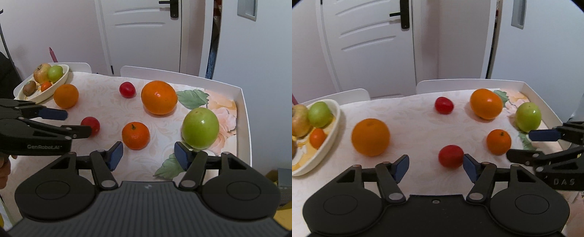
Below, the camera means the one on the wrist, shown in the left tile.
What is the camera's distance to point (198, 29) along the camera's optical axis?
82.8 cm

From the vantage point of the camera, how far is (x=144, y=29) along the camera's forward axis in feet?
3.284

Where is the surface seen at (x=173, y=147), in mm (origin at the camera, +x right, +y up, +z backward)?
(36, -48, -184)

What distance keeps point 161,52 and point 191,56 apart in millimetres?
268

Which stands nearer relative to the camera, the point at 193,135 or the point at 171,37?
the point at 193,135

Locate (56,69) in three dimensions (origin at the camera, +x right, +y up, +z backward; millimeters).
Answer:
(-266, 125, -316)

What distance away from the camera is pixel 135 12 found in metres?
0.915

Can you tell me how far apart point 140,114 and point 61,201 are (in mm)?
199

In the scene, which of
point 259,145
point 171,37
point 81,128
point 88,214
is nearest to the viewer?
point 88,214

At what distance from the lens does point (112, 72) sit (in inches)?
58.52

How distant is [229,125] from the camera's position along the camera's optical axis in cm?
19.8

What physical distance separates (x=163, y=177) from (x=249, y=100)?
0.311 meters

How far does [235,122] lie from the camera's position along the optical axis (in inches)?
7.79

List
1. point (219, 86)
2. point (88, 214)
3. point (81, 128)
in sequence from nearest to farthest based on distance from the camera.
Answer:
point (88, 214), point (81, 128), point (219, 86)

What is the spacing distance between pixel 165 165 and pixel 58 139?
12.9 cm

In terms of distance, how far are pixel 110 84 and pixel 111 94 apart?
4.4 cm

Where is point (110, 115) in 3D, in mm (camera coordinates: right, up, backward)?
(-67, -4, -237)

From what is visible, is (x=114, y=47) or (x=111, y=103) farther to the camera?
(x=114, y=47)

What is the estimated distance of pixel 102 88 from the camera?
0.987 feet

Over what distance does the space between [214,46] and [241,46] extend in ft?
0.220

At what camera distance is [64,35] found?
804 mm

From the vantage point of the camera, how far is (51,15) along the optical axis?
604 mm

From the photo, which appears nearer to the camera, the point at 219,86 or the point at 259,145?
the point at 219,86
